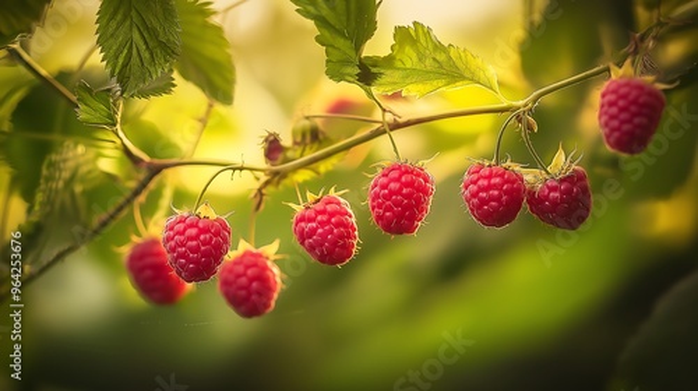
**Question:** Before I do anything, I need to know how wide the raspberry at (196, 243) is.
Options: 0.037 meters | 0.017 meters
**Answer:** 0.017 meters

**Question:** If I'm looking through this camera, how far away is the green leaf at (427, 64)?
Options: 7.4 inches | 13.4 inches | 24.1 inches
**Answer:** 13.4 inches

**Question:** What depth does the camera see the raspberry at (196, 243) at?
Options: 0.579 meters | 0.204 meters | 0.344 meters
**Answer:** 0.344 meters

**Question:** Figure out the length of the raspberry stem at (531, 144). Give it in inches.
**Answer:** 0.7 inches

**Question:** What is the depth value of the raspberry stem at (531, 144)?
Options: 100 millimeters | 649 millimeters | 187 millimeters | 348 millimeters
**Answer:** 348 millimeters

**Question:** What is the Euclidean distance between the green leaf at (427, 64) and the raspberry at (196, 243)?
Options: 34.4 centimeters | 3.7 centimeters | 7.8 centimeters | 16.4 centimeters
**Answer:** 7.8 centimeters

